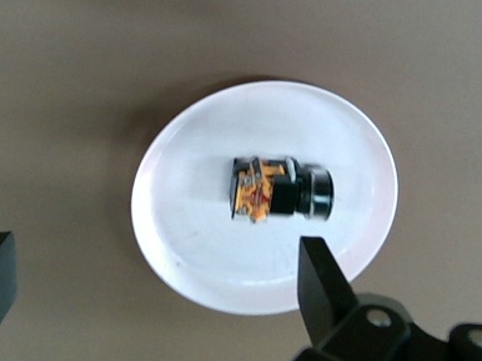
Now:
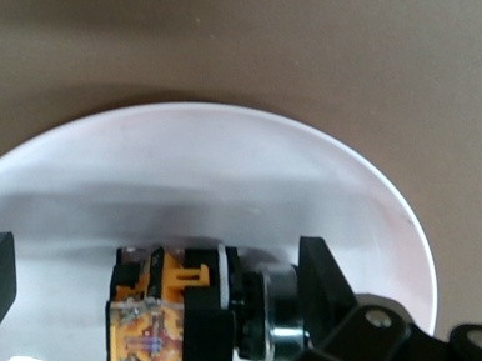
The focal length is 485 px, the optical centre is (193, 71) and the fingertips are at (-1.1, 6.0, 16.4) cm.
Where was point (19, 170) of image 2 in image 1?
[193, 113]
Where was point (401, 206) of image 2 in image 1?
[382, 143]
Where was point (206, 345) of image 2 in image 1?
[282, 203]
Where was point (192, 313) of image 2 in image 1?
[276, 184]
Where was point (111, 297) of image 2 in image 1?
[236, 176]
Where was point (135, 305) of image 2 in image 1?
[250, 178]
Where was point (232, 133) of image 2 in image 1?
[299, 98]
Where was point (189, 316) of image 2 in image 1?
[275, 186]
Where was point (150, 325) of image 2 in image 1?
[255, 189]
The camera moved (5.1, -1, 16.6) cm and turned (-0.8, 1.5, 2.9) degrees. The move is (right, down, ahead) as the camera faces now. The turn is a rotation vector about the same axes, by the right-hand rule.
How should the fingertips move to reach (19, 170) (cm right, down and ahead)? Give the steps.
In image 1: (193, 113)
Lens distortion: small
Corrected for the turn = (193, 113) rotated by (0.8, -1.5, -2.9) degrees = (182, 106)
Parallax in x = 182 - 19 = 163 px
Pixels from centre = 182 - 193 = -11 px
Depth = (focal length × move right - pixels from centre × move ahead) / parallax = (485 × 5.1 - (-11) × 16.6) / 163 = (2473.5 - (-182.6)) / 163 = 2656.1 / 163 = 16.3 cm
Right of the camera = (x - centre x) × depth / focal length = (19 - 193) × 16.3 / 485 = -5.8 cm
Down from the camera = (y - centre y) × depth / focal length = (170 - 71) × 16.3 / 485 = 3.3 cm
Offset = (right, down, depth) - fingertips = (-5.8, 3.3, 16.3) - (-1.1, 6.0, 16.4) = (-4.7, -2.7, -0.1) cm
If I closed now, would that point be between the fingertips? no
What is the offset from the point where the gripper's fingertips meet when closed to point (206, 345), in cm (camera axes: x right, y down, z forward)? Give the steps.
In image 1: (282, 203)
Lens distortion: small
Corrected for the turn = (282, 203) rotated by (0.8, -1.5, -2.9) degrees = (275, 191)
Parallax in y = 191 - 345 = -154 px
Pixels from centre = 191 - 71 = 120 px
Depth = (focal length × move down - pixels from centre × move ahead) / parallax = (485 × (-1) - 120 × 16.6) / (-154) = (-485 - 1992) / (-154) = -2477 / (-154) = 16.1 cm
Right of the camera = (x - centre x) × depth / focal length = (206 - 193) × 16.1 / 485 = 0.4 cm
Down from the camera = (y - centre y) × depth / focal length = (345 - 71) × 16.1 / 485 = 9.1 cm
Offset = (right, down, depth) - fingertips = (0.4, 9.1, 16.1) - (-1.1, 6.0, 16.4) = (1.5, 3.1, -0.3) cm
If I closed now, would that point be between the fingertips? no
